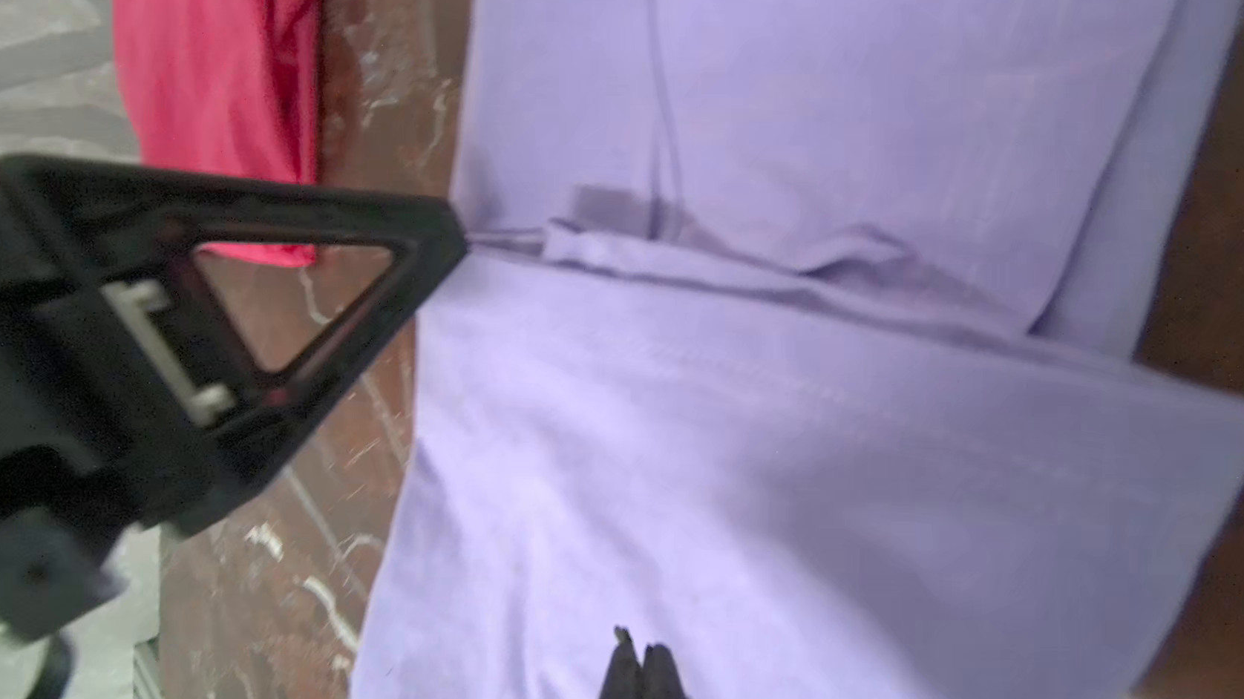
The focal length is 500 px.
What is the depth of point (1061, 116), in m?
0.092
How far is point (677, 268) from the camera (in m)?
0.120
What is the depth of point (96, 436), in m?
0.090
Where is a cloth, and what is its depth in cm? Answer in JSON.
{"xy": [799, 434], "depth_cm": 11.2}
